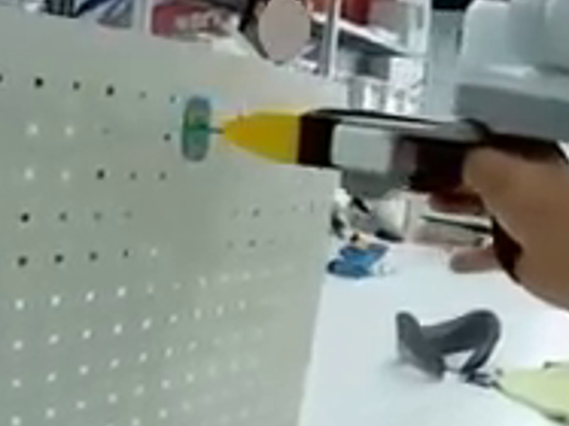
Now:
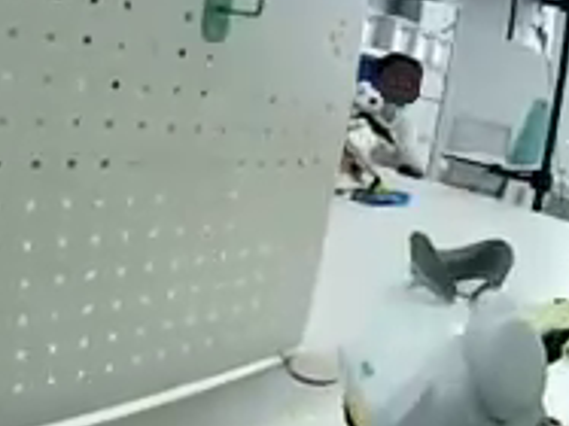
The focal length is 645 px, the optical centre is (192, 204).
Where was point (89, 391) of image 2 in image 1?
out of view
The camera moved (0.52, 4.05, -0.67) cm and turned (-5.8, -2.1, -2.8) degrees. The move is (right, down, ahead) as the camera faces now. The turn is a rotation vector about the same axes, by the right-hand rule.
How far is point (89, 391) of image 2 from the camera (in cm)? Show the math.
Match in image 1: out of view, so can't triangulate
Depth ≈ 46.3 cm
